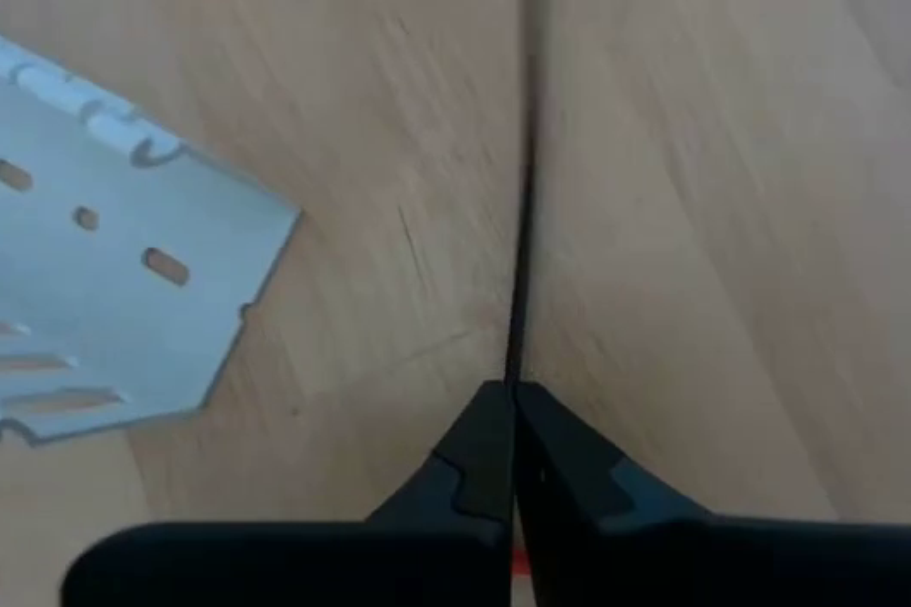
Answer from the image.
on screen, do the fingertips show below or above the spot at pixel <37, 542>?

The fingertips appear above the spot at pixel <37, 542> in the image.

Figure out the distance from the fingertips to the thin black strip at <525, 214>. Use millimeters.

It's 37 mm.

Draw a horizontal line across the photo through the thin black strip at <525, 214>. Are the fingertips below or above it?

The fingertips appear below the thin black strip at <525, 214> in the photo.

